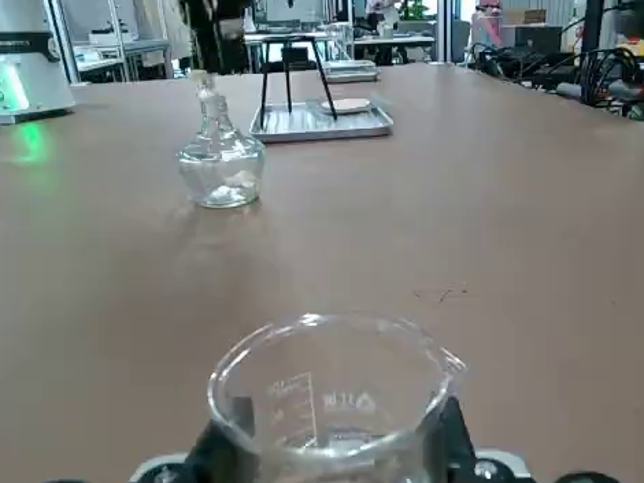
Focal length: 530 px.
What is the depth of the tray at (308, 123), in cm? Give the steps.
Actual size ≈ 20.4 cm
Edge pixels: (252, 124), (389, 116)
Size in the image = √((389 − 252)² + (124 − 116)²) = 137 px
Distance from the camera = focal length × actual size ÷ size in the image = 530 × 20.4 ÷ 137 = 78.9 cm
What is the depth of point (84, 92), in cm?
138.1
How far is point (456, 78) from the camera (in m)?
1.329
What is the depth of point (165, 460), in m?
0.108
